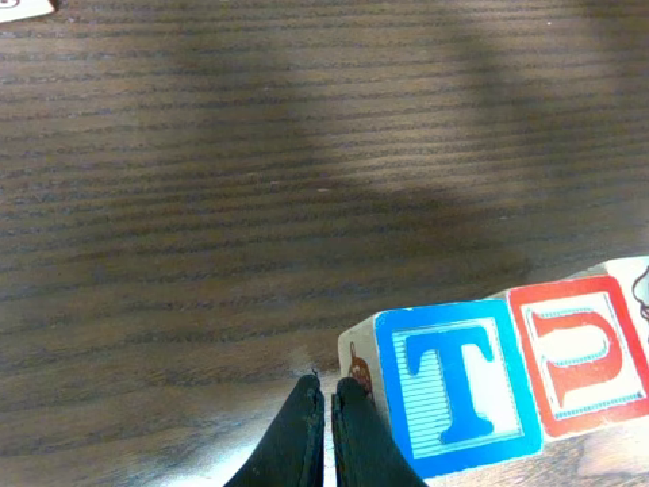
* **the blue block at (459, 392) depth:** 8 centimeters.
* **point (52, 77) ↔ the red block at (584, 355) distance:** 14 centimeters.
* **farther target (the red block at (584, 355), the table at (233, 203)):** The table.
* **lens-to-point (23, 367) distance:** 10 centimeters.
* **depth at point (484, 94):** 14 centimeters.
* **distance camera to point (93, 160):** 11 centimeters.
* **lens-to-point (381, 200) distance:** 13 centimeters.
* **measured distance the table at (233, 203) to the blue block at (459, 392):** 7 centimeters.
